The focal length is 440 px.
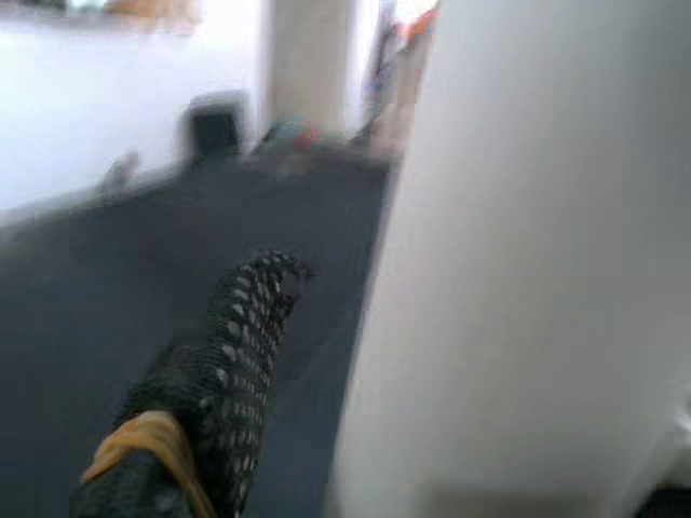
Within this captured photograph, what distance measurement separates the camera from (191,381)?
0.201 feet

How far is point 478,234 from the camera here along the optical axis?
2.24 inches

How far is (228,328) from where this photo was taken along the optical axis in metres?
0.068

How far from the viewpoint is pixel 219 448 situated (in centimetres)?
6.2

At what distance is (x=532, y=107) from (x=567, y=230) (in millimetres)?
14

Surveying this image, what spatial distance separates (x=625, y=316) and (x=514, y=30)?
0.116 feet

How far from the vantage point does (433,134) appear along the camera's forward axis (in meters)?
0.058

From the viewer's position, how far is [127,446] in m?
0.059

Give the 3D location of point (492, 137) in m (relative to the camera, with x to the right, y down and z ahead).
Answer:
(0.017, -0.013, 0.052)

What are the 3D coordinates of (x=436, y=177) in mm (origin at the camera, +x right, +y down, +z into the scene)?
(11, -10, 58)

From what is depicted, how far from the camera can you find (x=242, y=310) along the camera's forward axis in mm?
72

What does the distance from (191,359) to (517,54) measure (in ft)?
0.186

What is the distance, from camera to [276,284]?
86mm

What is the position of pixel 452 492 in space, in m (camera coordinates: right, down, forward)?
(0.015, 0.035, 0.063)

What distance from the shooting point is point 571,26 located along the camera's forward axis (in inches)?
1.81

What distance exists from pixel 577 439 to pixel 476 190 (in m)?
0.036
